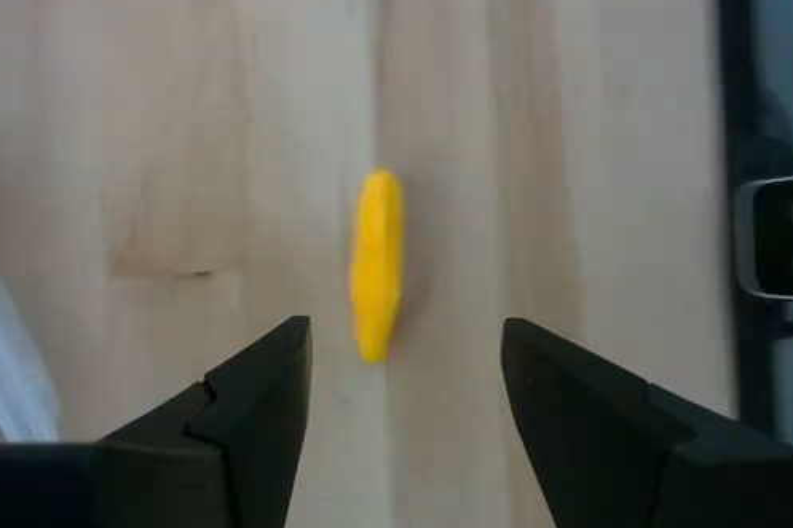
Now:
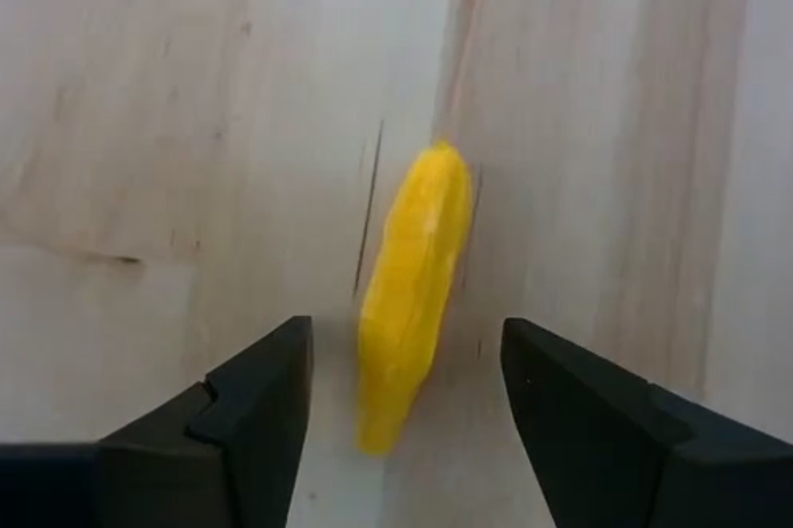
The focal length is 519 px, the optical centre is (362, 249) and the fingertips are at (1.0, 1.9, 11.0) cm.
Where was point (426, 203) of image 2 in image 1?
[376, 207]
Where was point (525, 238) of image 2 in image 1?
[443, 219]
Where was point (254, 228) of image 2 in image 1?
[274, 244]
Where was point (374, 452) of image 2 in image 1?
[373, 361]
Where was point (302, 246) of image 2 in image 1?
[304, 251]
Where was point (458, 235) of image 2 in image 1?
[399, 223]
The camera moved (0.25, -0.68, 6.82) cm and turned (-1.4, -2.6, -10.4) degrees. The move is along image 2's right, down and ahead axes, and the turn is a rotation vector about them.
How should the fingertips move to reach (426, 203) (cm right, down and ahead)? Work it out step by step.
Same point in image 1: (376, 207)
Lens distortion: small
Without the rotation = (376, 207) rotated by (1.4, 2.6, 10.4) degrees = (408, 200)
Disparity in x = 408 - 426 = -18 px
Pixels from centre = 408 - 362 = 46 px
Depth = (focal length × move right - pixels from centre × move ahead) / disparity = (519 × 0.25 - 46 × 6.82) / (-18) = (129.75 - 313.72) / (-18) = -183.97 / (-18) = 10.2 cm
Right of the camera = (x - centre x) × depth / focal length = (426 - 362) × 10.2 / 519 = 1.3 cm
Down from the camera = (y - centre y) × depth / focal length = (203 - 249) × 10.2 / 519 = -0.9 cm
From the fingertips = (right, down, depth) - fingertips = (1.3, -0.9, 10.2) - (1.0, 1.9, 11.0) = (0.3, -2.8, -0.8) cm
Between the fingers? no
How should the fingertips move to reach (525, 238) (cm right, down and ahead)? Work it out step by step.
Same point in image 1: (443, 219)
Lens distortion: small
Without the rotation = (443, 219) rotated by (1.4, 2.6, 10.4) degrees = (473, 223)
Disparity in x = 473 - 525 = -52 px
Pixels from centre = 473 - 362 = 111 px
Depth = (focal length × move right - pixels from centre × move ahead) / disparity = (519 × 0.25 - 111 × 6.82) / (-52) = (129.75 - 757.02) / (-52) = -627.27 / (-52) = 12.1 cm
Right of the camera = (x - centre x) × depth / focal length = (525 - 362) × 12.1 / 519 = 3.8 cm
Down from the camera = (y - centre y) × depth / focal length = (238 - 249) × 12.1 / 519 = -0.3 cm
From the fingertips = (right, down, depth) - fingertips = (3.8, -0.3, 12.1) - (1.0, 1.9, 11.0) = (2.8, -2.2, 1.1) cm
Between the fingers? no
